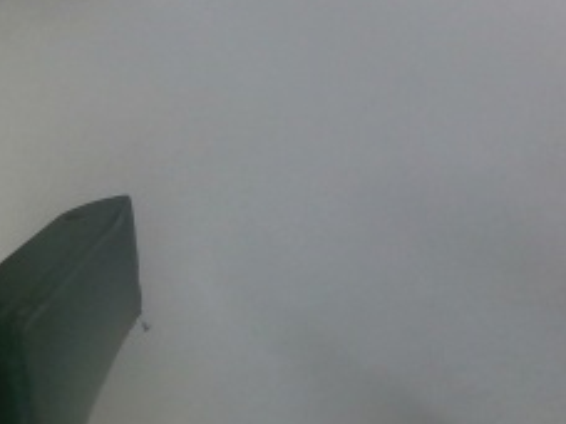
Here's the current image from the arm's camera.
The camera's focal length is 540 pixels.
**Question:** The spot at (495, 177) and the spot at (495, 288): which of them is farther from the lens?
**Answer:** The spot at (495, 177)

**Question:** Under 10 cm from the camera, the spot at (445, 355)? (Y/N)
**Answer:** N

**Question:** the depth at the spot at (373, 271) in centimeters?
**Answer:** 17.6 cm

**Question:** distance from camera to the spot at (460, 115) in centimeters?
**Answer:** 22.2 cm

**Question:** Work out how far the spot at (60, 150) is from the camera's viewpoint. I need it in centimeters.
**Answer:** 23.0 cm

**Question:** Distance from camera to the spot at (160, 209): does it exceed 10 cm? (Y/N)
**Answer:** Y

